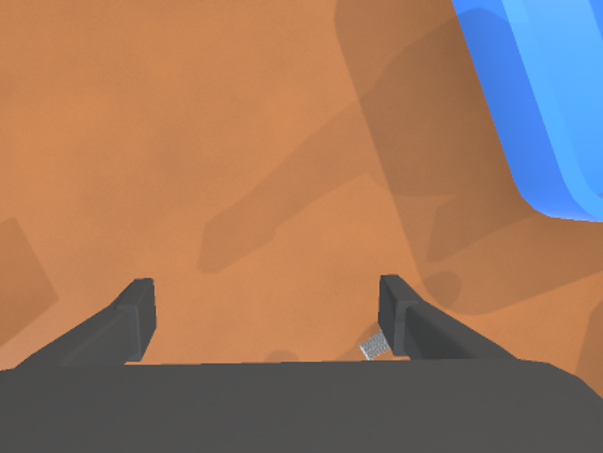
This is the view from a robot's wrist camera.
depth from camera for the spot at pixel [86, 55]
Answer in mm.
159
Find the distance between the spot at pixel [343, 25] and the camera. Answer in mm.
169
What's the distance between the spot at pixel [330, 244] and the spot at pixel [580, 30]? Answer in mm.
135
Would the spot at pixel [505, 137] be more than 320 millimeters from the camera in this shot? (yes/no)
no
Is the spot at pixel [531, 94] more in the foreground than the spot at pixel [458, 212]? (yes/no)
yes
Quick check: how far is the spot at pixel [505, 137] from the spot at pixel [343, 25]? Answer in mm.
79
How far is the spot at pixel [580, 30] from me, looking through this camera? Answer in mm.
178
